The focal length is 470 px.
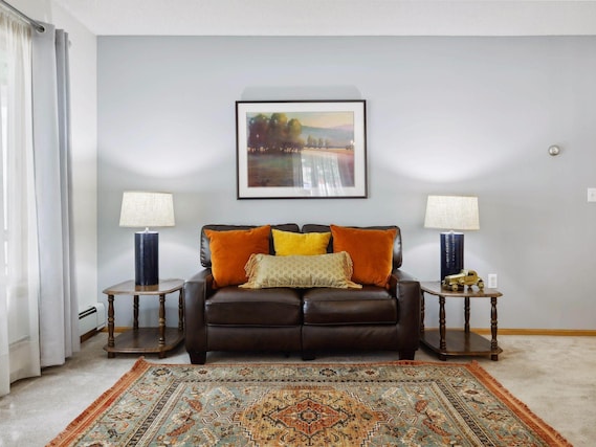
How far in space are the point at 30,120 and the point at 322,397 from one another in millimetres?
2407

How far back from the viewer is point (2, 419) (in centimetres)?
227

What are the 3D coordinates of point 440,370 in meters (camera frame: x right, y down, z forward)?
(0.90, 0.92, 2.96)

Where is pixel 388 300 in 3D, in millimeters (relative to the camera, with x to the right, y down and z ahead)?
(585, 503, 3056)

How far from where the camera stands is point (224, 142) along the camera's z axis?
12.9 ft

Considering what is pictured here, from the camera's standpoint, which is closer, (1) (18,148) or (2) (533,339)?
(1) (18,148)

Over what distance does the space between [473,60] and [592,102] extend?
1.02 m

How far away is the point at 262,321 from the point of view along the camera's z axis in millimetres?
3032

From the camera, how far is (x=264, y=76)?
12.9 feet

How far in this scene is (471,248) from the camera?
3.92 meters

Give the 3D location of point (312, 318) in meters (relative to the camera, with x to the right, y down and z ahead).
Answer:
(0.09, 0.62, 3.04)

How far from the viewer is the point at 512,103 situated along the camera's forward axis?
389cm

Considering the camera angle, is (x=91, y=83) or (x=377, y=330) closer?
(x=377, y=330)

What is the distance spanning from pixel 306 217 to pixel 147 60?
1.87 meters

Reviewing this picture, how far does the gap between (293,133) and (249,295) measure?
150cm

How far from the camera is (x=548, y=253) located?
3.89 m

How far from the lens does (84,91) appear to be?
12.2ft

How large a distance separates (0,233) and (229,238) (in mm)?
1442

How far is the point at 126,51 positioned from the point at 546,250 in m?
3.86

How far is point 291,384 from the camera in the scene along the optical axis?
2703mm

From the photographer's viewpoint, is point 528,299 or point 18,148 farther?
point 528,299
